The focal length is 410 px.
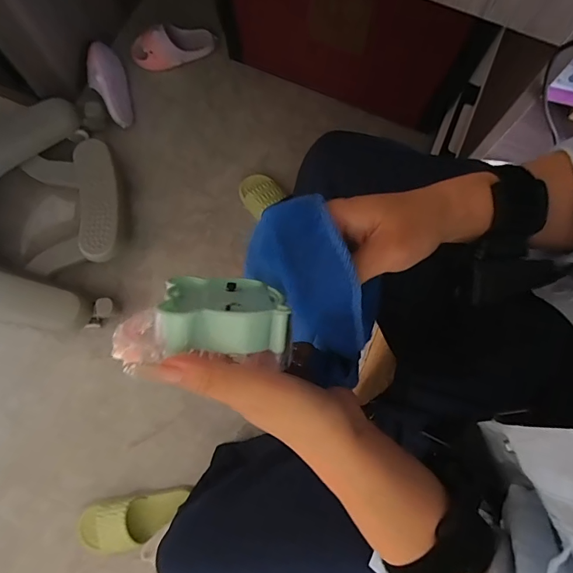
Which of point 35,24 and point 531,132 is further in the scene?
point 35,24

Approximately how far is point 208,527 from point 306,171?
46.4 cm

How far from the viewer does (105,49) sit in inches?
41.64

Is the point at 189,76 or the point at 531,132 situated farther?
the point at 189,76

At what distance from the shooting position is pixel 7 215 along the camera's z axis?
1058mm

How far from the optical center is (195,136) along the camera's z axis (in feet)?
3.64

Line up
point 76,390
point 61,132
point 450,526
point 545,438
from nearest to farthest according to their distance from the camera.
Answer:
point 545,438 → point 450,526 → point 76,390 → point 61,132

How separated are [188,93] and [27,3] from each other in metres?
0.39

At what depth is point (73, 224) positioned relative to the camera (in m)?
1.14

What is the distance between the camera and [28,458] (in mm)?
925

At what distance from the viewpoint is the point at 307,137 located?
1114 mm

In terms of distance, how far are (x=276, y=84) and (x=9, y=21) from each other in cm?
62.9

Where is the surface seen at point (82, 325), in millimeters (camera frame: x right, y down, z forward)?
(-476, 92, 950)

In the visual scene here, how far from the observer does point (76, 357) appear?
3.117 feet

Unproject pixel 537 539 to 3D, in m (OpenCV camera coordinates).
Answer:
(0.139, 0.140, 0.225)

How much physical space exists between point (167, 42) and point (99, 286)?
66.8 centimetres

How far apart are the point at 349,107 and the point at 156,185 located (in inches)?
22.66

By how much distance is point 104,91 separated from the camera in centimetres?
102.0

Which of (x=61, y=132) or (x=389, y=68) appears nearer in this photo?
(x=389, y=68)

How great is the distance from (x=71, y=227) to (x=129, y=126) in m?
0.32

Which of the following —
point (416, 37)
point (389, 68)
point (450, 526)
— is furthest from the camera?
point (389, 68)

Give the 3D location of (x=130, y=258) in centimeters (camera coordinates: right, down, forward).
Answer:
(-40.0, -7.1, 104.7)

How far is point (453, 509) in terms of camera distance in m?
0.24
